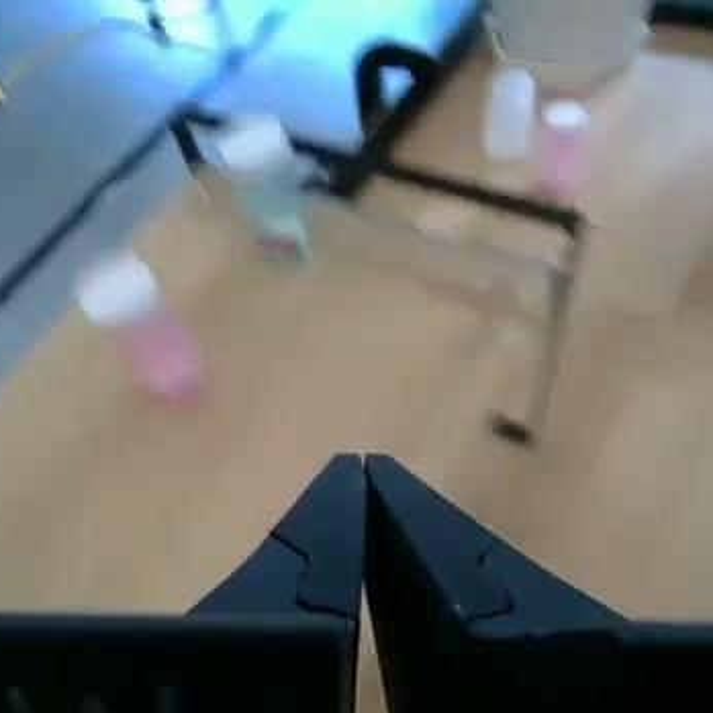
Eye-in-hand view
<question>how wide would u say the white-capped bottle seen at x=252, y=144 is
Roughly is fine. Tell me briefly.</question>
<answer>roughly 3 centimeters</answer>
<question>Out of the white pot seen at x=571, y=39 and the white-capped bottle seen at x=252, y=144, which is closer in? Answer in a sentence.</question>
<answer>The white-capped bottle is the nearer one.</answer>
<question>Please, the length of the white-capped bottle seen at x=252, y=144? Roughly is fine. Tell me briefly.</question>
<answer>Best guess, 7 centimeters.</answer>
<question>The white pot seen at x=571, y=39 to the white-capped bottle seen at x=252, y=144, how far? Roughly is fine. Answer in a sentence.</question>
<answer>They're about 40 centimeters apart.</answer>
